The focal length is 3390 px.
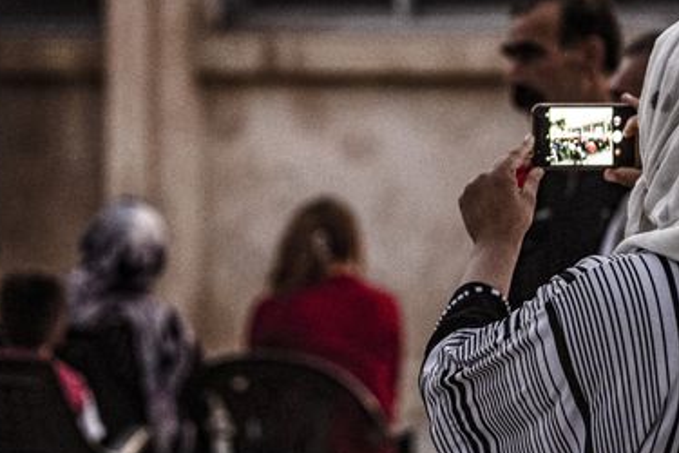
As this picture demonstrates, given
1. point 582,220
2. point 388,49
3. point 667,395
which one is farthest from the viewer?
point 388,49

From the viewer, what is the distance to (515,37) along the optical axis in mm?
7538

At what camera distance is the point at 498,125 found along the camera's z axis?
17632mm

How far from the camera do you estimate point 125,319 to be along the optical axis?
10283 mm

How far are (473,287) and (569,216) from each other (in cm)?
179

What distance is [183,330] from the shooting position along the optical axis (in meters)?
10.4

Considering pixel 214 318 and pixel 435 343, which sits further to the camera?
pixel 214 318

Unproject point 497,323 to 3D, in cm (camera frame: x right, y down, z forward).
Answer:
(20, 12, 421)

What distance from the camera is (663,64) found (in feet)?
13.6

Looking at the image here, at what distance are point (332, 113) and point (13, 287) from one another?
832cm

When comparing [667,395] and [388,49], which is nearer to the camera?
[667,395]

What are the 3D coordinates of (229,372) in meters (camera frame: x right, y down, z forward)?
(-0.33, 0.43, 10.06)

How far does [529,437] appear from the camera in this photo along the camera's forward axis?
4.14 metres

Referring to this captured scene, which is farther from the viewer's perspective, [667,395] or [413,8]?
[413,8]

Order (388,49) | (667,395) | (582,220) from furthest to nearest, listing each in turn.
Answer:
(388,49)
(582,220)
(667,395)

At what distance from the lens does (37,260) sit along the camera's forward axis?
18.3 meters

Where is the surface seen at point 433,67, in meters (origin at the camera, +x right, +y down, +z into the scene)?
(0.49, -0.82, 17.63)

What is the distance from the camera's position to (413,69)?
17.7m

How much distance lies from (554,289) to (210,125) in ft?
45.4

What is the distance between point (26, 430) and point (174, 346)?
1.35 metres

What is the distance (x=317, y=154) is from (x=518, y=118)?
42.3 inches

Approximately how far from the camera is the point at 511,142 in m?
17.9

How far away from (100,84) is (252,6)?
93 centimetres
